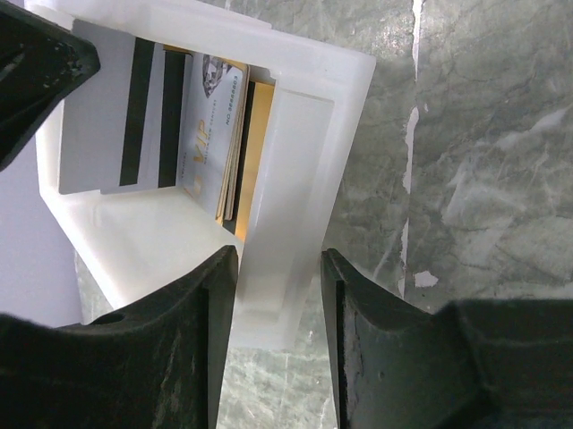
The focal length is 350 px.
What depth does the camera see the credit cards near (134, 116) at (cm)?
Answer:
19.3 cm
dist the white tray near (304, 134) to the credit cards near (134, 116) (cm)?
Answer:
12.0 cm
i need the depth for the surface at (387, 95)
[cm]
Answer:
13.3 cm
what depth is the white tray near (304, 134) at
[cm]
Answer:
11.9 cm
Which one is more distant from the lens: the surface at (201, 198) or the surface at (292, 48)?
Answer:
The surface at (201, 198)
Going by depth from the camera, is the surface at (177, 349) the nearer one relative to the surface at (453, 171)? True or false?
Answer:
True
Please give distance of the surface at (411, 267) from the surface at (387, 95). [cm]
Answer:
6.7 cm
